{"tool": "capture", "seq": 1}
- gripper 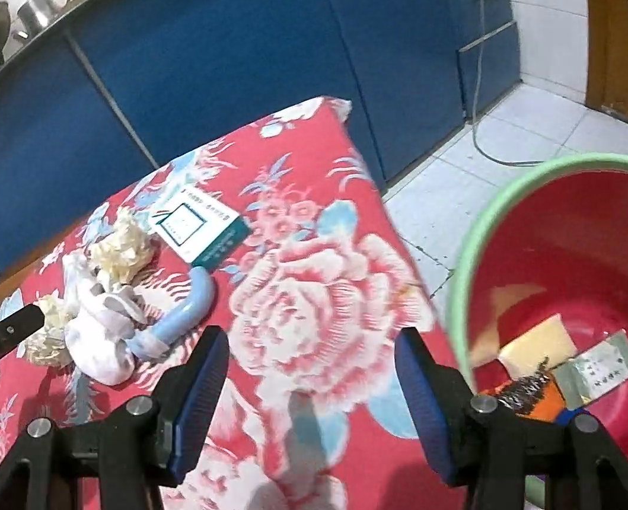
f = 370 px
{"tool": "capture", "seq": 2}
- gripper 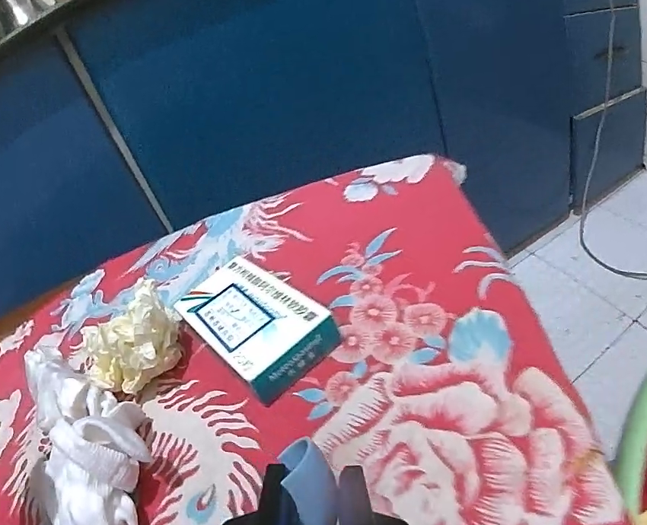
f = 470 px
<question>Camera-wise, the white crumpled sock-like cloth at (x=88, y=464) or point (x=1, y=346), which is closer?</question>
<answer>The white crumpled sock-like cloth at (x=88, y=464)</answer>
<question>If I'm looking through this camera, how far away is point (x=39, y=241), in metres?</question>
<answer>0.522 metres</answer>
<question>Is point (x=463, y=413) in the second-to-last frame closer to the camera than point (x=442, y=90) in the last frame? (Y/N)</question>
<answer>Y</answer>
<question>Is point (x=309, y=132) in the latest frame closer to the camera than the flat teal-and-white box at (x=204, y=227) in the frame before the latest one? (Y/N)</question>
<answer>N</answer>
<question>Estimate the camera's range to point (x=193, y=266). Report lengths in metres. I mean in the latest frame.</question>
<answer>0.322 metres</answer>
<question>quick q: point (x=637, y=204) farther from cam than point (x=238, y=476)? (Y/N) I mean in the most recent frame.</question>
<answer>Y</answer>
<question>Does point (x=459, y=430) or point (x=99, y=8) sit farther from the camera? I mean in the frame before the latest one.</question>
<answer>Point (x=99, y=8)</answer>
